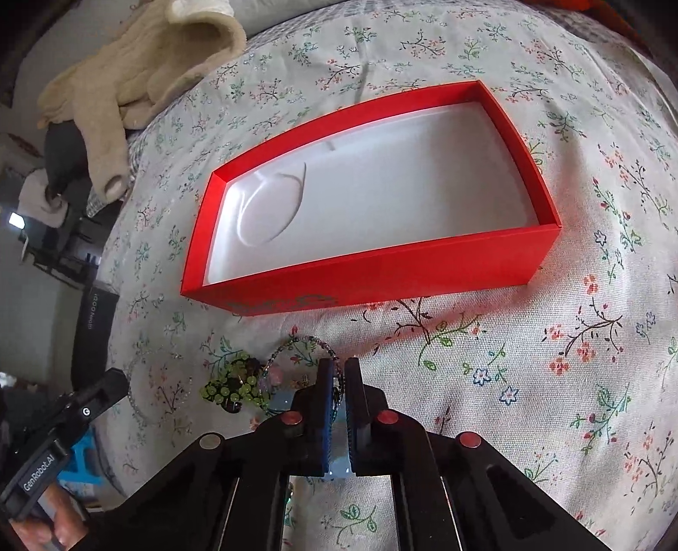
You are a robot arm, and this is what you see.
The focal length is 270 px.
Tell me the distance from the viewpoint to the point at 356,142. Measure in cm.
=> 13.5
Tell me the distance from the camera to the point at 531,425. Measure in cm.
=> 8.7
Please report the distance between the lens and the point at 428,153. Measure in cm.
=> 11.4
